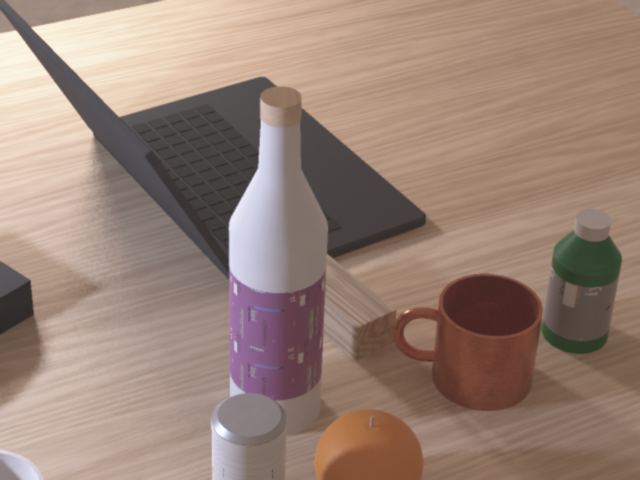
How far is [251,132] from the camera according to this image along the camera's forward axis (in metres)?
1.608

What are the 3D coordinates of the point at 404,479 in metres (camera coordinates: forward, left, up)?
(1.145, -0.063, -0.180)

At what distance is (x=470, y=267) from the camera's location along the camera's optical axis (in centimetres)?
144.9

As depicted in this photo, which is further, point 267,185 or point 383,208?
point 383,208

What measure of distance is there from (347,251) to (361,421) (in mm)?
323

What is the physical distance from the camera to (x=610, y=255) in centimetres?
130.5

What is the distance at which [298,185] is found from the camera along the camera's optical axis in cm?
113.9

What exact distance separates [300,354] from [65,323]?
26.2 cm

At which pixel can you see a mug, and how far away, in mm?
(474,356), 1255 mm

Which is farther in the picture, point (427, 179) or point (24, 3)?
point (24, 3)

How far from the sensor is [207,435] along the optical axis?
1253mm

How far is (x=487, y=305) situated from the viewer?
132.7cm

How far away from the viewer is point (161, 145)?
1581mm

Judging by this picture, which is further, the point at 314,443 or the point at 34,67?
the point at 34,67

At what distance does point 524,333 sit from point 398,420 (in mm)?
145

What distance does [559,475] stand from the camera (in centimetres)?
122.8

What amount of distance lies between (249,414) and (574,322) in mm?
375

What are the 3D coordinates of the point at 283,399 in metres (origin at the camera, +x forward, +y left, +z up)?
(1.231, 0.029, -0.129)
